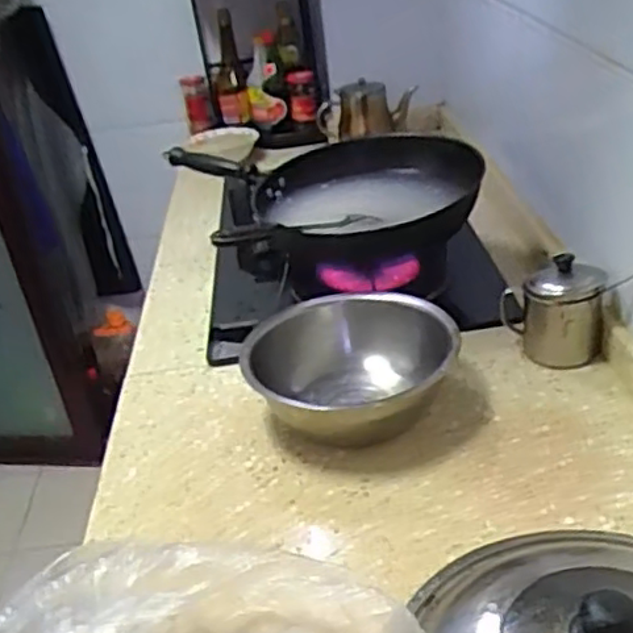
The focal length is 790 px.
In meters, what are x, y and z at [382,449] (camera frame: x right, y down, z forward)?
(0.072, 0.146, 0.860)

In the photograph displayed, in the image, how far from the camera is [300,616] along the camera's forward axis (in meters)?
0.66

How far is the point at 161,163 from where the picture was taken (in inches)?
80.92

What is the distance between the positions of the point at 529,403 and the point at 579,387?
0.07 meters

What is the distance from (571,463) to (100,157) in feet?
5.25

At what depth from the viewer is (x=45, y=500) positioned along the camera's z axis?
2.07 meters

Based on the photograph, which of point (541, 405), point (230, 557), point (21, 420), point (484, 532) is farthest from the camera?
point (21, 420)

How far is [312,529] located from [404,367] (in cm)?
27.1

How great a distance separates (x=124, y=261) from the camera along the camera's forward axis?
2164 millimetres

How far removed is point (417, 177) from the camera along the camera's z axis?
1.18 meters

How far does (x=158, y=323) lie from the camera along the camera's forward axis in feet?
3.83

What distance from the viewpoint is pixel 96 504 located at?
831 mm

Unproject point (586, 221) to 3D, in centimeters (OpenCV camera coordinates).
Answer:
(53.8, -18.9, 156.5)

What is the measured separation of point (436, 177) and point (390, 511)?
569 mm

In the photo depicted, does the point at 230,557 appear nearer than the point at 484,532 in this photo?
Yes

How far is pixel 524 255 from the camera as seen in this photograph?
1317 mm

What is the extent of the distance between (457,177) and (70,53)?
3.856ft

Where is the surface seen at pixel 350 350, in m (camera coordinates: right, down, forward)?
(0.043, 0.043, 0.985)

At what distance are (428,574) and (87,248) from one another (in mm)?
1631

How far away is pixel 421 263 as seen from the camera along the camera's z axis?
1.09m

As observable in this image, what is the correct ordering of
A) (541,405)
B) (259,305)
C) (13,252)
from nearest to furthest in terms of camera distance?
1. (541,405)
2. (259,305)
3. (13,252)

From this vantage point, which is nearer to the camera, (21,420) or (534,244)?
(534,244)

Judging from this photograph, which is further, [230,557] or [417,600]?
[417,600]
